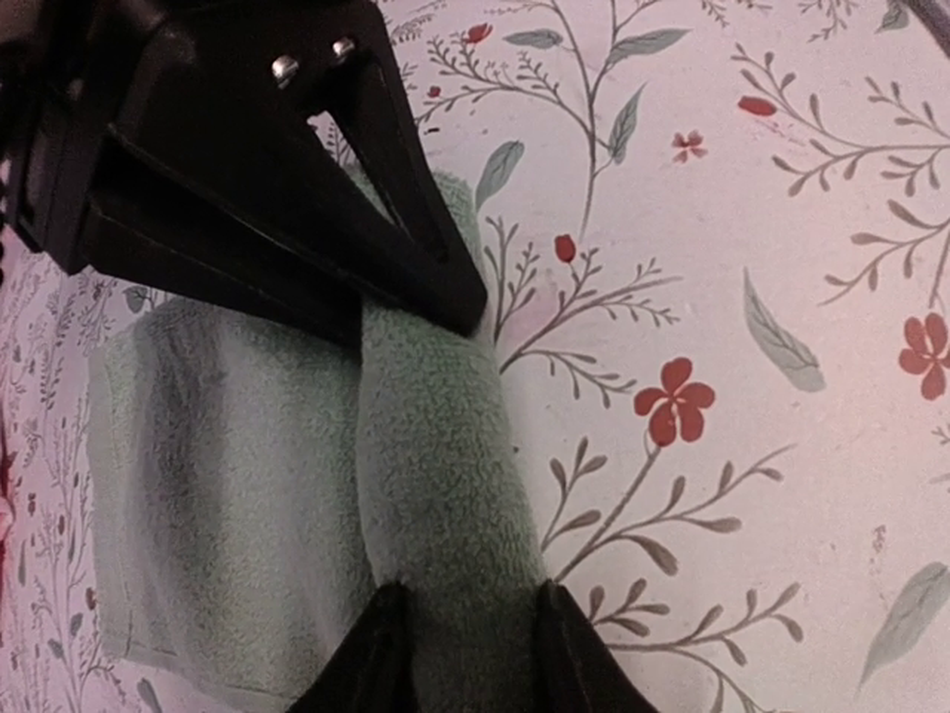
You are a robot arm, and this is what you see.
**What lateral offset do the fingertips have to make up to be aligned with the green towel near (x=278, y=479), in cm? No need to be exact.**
Left: 5 cm.

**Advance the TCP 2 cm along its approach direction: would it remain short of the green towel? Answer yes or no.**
Yes.

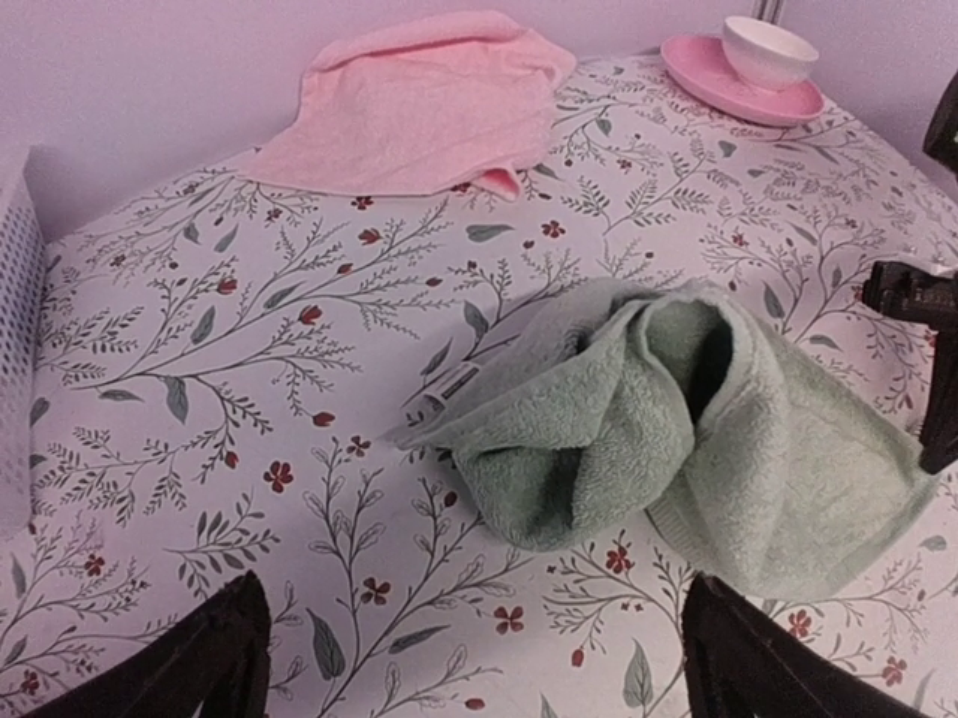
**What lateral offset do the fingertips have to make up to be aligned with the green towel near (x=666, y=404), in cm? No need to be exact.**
Right: 6 cm.

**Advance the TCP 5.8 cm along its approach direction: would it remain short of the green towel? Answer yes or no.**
Yes.

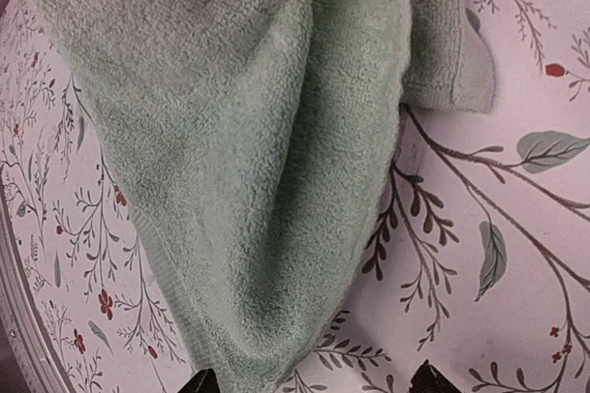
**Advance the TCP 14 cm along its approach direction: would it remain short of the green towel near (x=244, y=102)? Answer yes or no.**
No.

